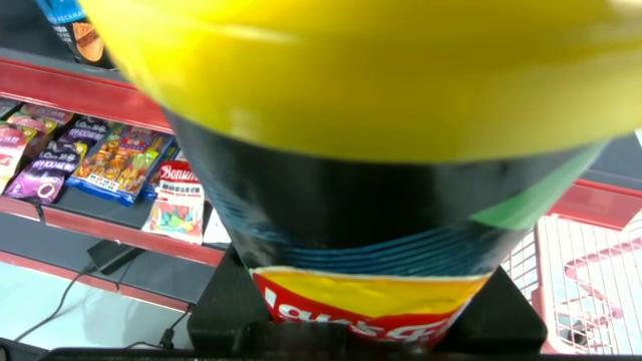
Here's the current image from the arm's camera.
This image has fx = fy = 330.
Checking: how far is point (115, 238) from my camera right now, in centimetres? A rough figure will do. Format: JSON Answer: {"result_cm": 70}
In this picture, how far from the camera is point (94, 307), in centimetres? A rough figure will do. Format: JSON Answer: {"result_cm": 103}
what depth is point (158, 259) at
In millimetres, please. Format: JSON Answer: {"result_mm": 1036}
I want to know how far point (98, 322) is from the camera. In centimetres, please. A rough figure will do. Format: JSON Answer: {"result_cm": 101}
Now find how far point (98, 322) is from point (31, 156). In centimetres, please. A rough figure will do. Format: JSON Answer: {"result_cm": 55}
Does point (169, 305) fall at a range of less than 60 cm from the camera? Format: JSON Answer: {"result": false}
